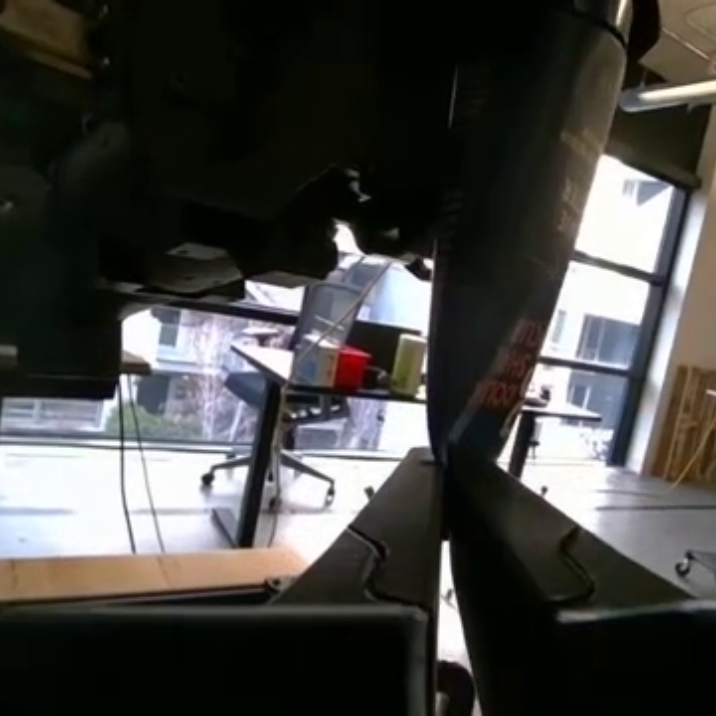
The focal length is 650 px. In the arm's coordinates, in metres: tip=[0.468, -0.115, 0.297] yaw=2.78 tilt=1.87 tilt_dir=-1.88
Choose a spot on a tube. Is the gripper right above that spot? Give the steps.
Tube: at (512, 299)
Where the gripper would land: (451, 465)
Offset right in the image: about 0.004 m
Offset up in the image: about -0.006 m (measured parallel to the ground, though from here the point appears above the landing spot)
Image right, in the arm's axes = (cos(yaw), sin(yaw)) = (cos(2.78), sin(2.78)) = (-0.935, 0.354)
Image up, in the arm's axes = (-sin(yaw), cos(yaw)) = (-0.354, -0.935)
Move = offset right * image right + offset up * image up = 0.004 * (-0.935, 0.354) + (-0.006) * (-0.354, -0.935) = (-0.002, 0.007) m
New position = tip + move = (0.468, -0.115) + (-0.002, 0.007) = (0.466, -0.108) m
Distance to move = sqrt((-0.002)^2 + 0.007^2) = 0.007 m
Lined up (within 0.02 m)? 0.007 < 0.02, so yes
